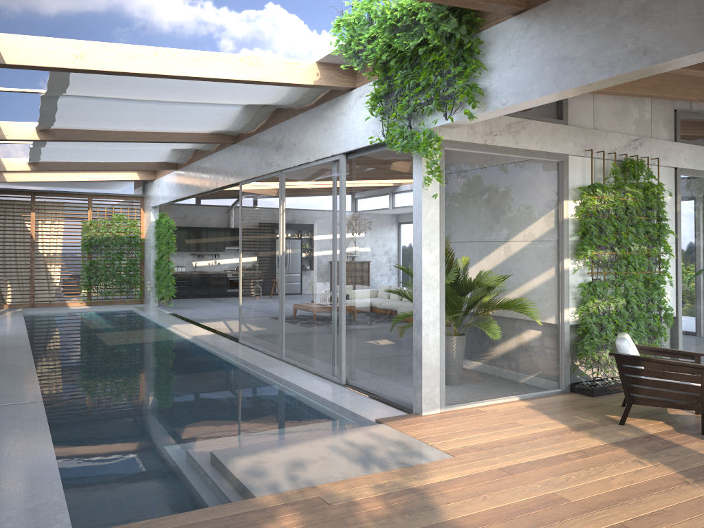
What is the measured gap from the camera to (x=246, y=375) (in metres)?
8.02

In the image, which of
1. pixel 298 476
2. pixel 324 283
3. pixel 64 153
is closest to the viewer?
pixel 298 476

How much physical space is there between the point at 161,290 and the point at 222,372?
27.0ft

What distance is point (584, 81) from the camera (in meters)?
4.14

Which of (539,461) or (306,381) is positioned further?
(306,381)

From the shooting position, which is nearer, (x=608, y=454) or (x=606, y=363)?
(x=608, y=454)

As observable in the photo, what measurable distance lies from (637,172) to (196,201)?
15.5 meters

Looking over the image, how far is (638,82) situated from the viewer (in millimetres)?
6583

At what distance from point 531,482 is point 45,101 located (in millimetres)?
7004

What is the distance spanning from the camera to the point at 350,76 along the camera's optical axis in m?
6.85

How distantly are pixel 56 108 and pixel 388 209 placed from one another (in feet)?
15.1

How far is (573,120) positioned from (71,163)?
1059cm

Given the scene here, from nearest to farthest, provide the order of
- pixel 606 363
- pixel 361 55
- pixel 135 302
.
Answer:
pixel 361 55 < pixel 606 363 < pixel 135 302

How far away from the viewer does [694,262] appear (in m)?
8.03

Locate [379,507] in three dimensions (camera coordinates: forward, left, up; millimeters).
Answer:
(3754, -171, -1501)

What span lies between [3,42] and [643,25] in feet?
16.3

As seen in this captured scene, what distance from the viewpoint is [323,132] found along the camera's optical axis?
24.8 feet

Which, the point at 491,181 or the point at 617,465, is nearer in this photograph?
the point at 617,465

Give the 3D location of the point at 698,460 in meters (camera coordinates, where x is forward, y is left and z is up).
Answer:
(4.60, -2.61, -1.49)

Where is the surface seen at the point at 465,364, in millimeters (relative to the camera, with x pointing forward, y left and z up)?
(6145, -1147, -1008)

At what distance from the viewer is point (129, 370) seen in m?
8.31

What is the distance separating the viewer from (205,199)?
2011cm

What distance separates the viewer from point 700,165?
26.2 feet
